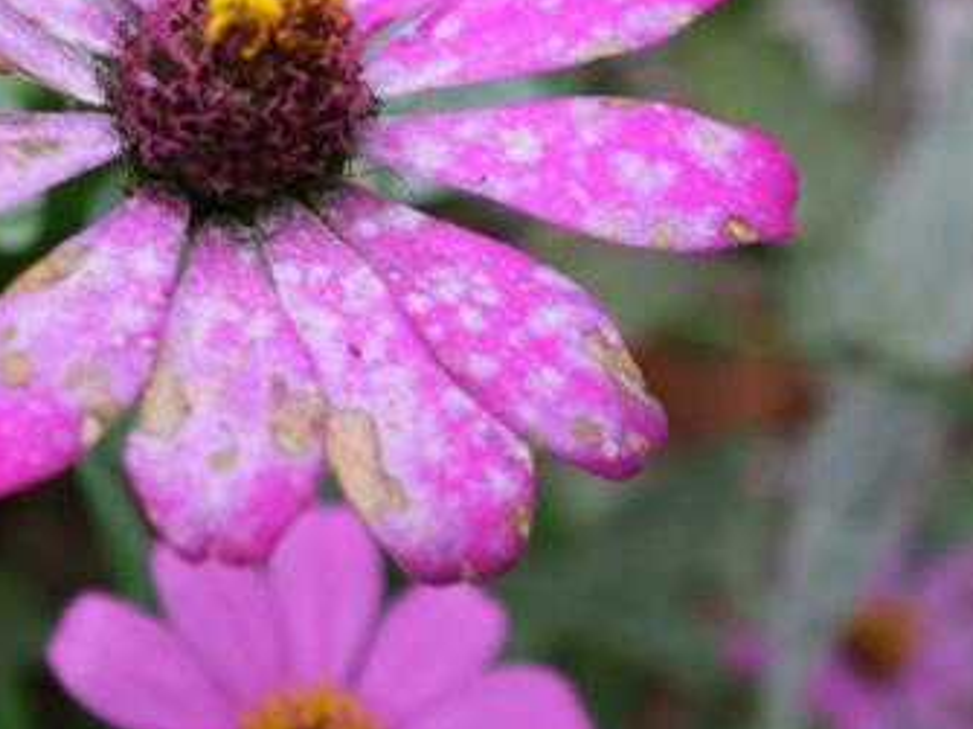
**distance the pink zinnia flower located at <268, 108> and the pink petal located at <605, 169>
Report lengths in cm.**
About 2.2 cm.

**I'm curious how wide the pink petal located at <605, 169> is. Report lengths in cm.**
I'd put it at 0.8 cm.

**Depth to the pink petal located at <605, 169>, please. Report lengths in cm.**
Maybe 22.8 cm.

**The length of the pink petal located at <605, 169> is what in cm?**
Looks like 2.4 cm.

